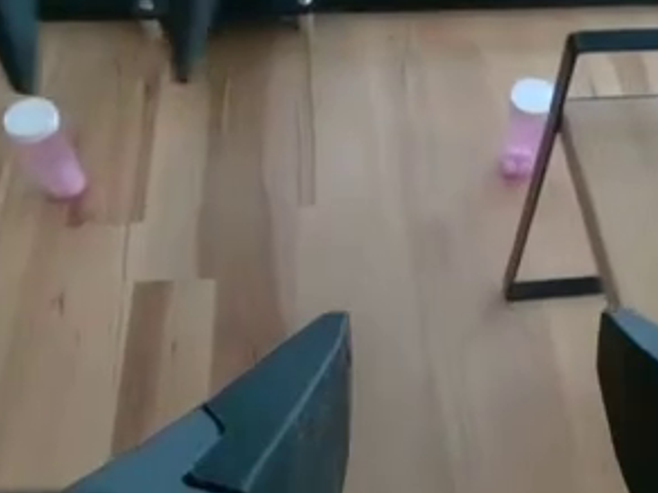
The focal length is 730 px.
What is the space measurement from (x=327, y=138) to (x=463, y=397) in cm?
18.8

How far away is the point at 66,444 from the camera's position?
0.366 meters

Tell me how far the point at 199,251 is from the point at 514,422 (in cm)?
19.6

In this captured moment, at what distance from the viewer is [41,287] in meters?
0.416

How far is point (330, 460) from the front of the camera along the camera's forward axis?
0.090 meters

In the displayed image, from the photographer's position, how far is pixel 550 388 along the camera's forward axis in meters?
0.365

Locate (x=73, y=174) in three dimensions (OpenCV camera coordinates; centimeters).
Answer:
(-14.5, -4.2, 44.0)

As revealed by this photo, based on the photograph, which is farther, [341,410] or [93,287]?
[93,287]

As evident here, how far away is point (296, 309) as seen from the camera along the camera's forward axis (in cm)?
40.0

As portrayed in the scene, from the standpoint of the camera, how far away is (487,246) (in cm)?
41.4

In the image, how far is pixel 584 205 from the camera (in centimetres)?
25.5

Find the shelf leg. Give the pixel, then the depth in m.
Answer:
(528, 210), 0.335 m

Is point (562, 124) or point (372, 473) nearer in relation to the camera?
point (562, 124)

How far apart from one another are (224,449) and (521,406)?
1.042 ft

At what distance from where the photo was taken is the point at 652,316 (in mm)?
225

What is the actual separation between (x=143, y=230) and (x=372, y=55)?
7.79 inches

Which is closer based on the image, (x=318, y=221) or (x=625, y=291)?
(x=625, y=291)

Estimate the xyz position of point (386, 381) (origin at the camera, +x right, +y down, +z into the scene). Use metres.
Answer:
(0.030, 0.068, 0.373)
